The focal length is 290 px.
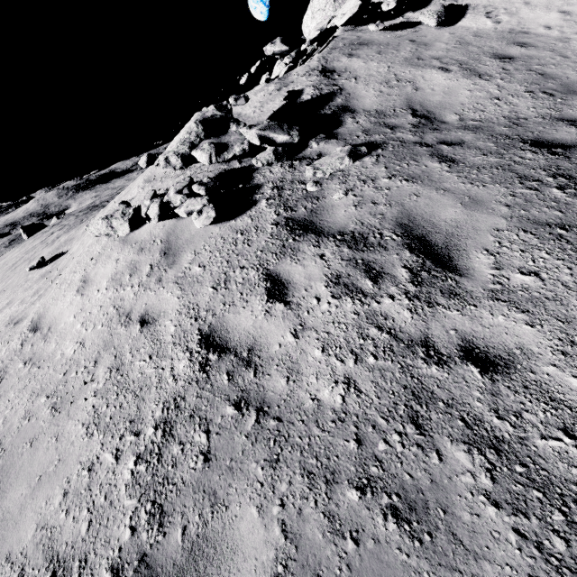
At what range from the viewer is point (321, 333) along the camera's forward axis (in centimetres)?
320

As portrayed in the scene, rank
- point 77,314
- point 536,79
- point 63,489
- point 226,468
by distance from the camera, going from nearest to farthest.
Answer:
1. point 226,468
2. point 63,489
3. point 77,314
4. point 536,79

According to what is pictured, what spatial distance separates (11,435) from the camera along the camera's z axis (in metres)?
3.58

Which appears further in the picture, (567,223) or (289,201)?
(289,201)

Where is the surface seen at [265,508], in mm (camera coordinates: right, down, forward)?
(-176, 1684, 2213)

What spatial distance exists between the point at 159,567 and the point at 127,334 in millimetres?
2833

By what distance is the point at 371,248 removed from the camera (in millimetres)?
3775

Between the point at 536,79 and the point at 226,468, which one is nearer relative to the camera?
the point at 226,468

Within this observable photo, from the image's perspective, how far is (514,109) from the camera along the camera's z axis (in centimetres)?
551

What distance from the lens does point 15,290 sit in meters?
8.47

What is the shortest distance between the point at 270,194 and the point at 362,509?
4.75 m

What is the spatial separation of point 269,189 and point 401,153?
2.45 m

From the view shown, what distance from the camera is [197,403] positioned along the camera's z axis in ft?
9.98

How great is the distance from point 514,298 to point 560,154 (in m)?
3.11

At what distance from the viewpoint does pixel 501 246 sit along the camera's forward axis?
3.24 metres

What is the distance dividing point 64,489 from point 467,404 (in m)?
3.82

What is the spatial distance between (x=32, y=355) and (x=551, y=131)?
9.37 metres

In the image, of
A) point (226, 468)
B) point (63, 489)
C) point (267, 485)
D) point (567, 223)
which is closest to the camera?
point (267, 485)

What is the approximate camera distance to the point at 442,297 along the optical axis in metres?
3.06

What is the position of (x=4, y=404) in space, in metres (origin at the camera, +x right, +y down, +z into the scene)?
(-4.00, 1.63, 4.07)

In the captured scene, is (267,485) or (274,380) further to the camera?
(274,380)

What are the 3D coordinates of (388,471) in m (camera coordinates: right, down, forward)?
(0.76, 1.40, 2.20)

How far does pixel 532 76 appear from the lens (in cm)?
611
